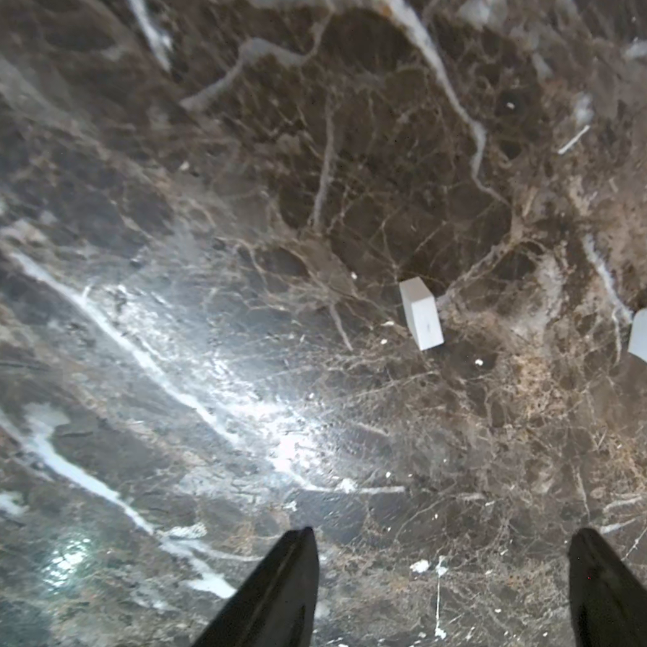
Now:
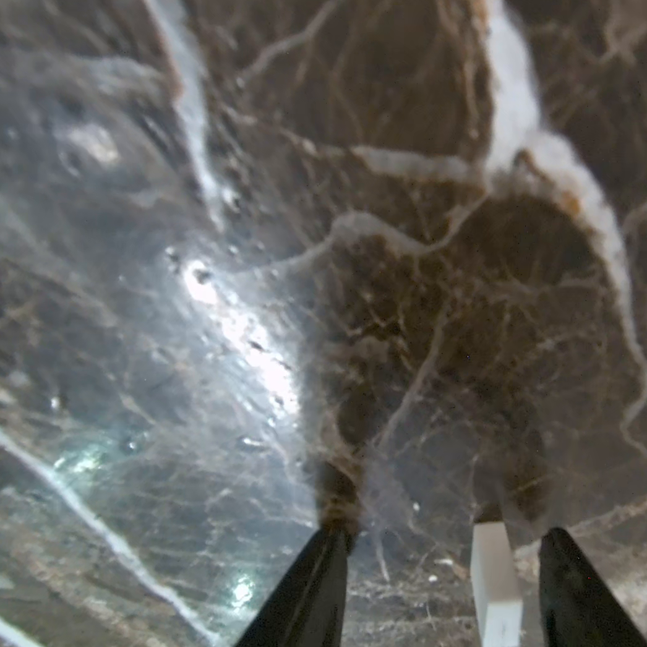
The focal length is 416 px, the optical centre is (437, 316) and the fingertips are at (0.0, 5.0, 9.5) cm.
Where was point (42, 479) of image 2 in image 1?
[77, 306]
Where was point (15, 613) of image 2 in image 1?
[74, 449]
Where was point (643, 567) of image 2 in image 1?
[529, 299]
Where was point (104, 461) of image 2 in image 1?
[120, 280]
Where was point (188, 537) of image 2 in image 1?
[196, 340]
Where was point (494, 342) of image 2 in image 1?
[368, 123]
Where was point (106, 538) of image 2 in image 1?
[134, 355]
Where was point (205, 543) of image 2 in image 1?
[209, 343]
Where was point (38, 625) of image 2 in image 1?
[94, 457]
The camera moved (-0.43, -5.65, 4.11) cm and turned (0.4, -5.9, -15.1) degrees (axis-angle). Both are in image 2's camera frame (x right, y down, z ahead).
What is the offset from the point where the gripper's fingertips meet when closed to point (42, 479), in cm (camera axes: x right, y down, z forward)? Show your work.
In image 1: (77, 306)
Lens distortion: small
Corrected for the turn = (77, 306) rotated by (-0.4, 5.9, 15.1) degrees = (159, 229)
Shift in y = 229 - 479 = -250 px
Pixels from centre = 229 - 316 = -87 px
Depth = (focal length × move down - pixels from centre × move ahead) / shift = (416 × (-5.65) - (-87) × 4.11) / (-250) = (-2350.4 - (-357.57)) / (-250) = -1992.83 / (-250) = 8.0 cm
Right of the camera ≈ -7.6 cm
Down from the camera ≈ 2.9 cm
Offset = (right, down, depth) - fingertips = (-7.6, 2.9, 8.0) - (0.0, 5.0, 9.5) = (-7.6, -2.1, -1.5) cm
If I closed now, would that point be between the fingertips? no
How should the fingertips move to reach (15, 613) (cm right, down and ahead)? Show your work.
In image 1: (74, 449)
Lens distortion: small
Corrected for the turn = (74, 449) rotated by (-0.4, 5.9, 15.1) degrees = (123, 355)
Shift in y = 355 - 613 = -258 px
Pixels from centre = 355 - 316 = 39 px
Depth = (focal length × move down - pixels from centre × move ahead) / shift = (416 × (-5.65) - 39 × 4.11) / (-258) = (-2350.4 - 160.29) / (-258) = -2510.69 / (-258) = 9.7 cm
Right of the camera ≈ -9.9 cm
Down from the camera ≈ 6.5 cm
Offset = (right, down, depth) - fingertips = (-9.9, 6.5, 9.7) - (0.0, 5.0, 9.5) = (-9.9, 1.5, 0.2) cm
If I closed now, would that point be between the fingertips? no
